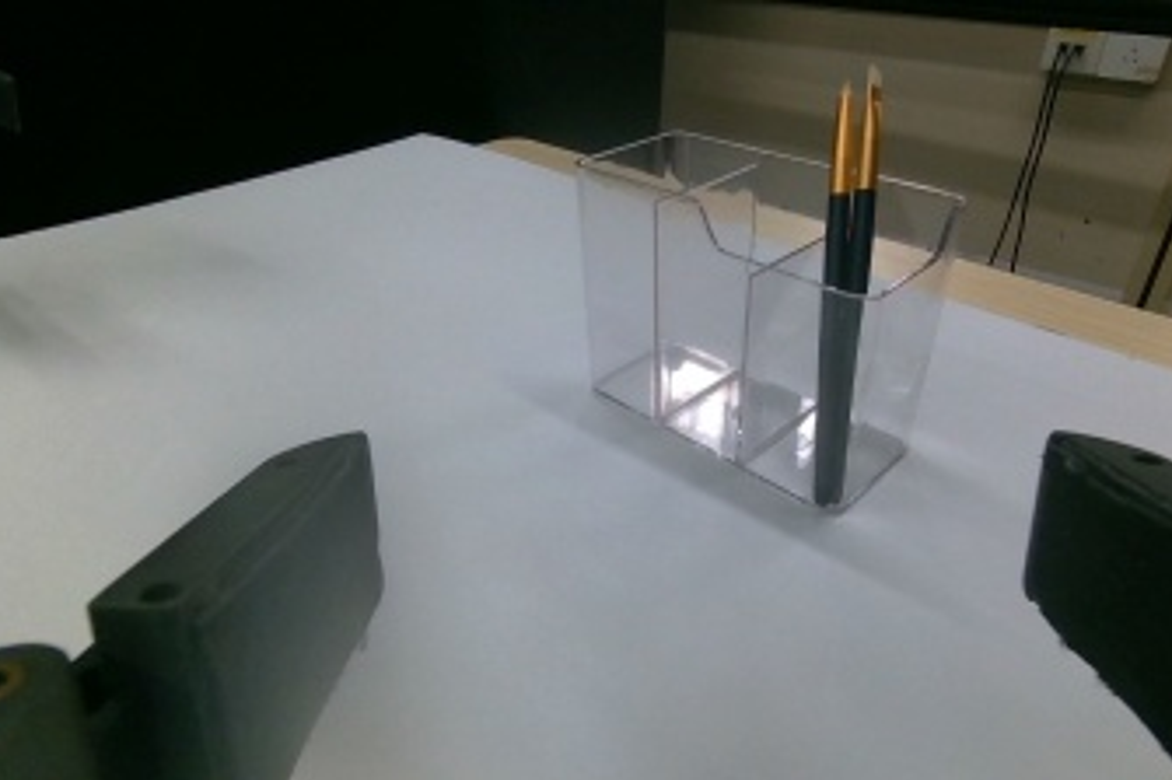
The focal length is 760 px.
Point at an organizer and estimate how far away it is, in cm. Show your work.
Location: (711, 306)
Edge pixels: (587, 281), (928, 359)
Size in pixels = sqrt((928 - 587)**2 + (359 - 281)**2) = 350 px
Physical size ~ 13.1 cm
Depth = focal length * physical size / size in pixels = 760 * 13.1 / 350 = 28.4 cm
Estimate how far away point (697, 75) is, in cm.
175.1
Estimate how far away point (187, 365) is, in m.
0.361
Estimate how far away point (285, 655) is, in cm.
6.4
